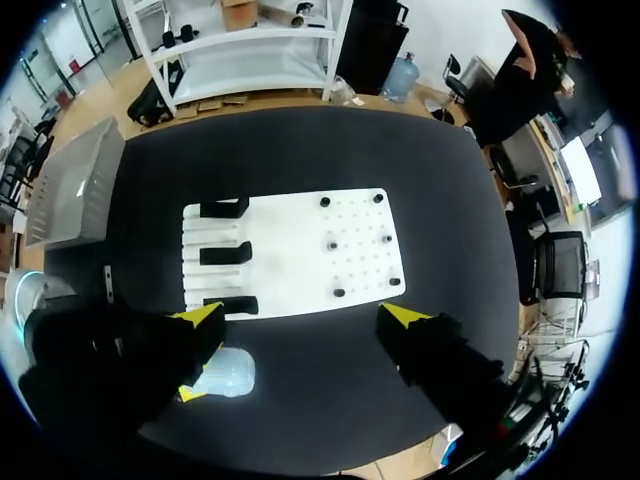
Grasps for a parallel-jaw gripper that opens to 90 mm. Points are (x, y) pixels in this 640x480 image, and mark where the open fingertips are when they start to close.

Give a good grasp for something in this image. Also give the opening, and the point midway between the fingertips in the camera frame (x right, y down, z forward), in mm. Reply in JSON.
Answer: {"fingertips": [[228, 240], [230, 274]], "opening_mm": 42, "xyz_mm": [-97, 29, 246]}

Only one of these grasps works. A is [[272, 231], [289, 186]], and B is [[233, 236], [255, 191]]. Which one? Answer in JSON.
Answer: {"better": "B", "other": "misses"}

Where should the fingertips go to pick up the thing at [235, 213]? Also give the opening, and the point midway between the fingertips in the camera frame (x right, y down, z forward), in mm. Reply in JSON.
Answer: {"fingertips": [[226, 227], [227, 196]], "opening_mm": 42, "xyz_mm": [-104, -28, 259]}

